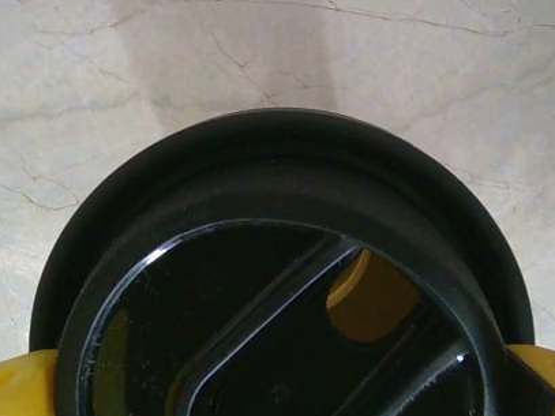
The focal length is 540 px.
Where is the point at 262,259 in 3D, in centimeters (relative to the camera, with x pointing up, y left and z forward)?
(-0.8, 0.2, 8.6)

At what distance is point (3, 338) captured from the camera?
0.703 feet

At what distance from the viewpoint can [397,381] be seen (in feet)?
0.28

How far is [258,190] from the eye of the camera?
0.08 meters

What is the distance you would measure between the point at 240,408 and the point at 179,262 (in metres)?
0.03

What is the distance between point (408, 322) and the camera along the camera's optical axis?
0.09m

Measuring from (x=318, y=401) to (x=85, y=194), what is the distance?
14.0 cm

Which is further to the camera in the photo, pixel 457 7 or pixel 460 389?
pixel 457 7

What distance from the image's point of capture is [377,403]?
8.8 cm

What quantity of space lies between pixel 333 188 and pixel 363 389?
3.5 centimetres

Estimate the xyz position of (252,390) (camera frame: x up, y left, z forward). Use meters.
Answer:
(-0.031, 0.004, 0.093)

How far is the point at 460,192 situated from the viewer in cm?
9.3

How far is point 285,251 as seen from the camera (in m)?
0.09

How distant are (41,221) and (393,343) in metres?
0.16

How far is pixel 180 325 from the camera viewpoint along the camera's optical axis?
0.09 meters

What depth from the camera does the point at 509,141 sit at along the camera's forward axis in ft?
0.64

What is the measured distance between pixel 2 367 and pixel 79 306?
0.66 inches

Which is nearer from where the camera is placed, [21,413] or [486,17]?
[21,413]

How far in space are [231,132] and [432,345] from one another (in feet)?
0.16

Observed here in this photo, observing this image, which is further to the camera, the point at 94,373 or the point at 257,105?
the point at 257,105

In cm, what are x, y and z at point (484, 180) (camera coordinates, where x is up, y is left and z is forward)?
(1.0, -7.7, 19.8)
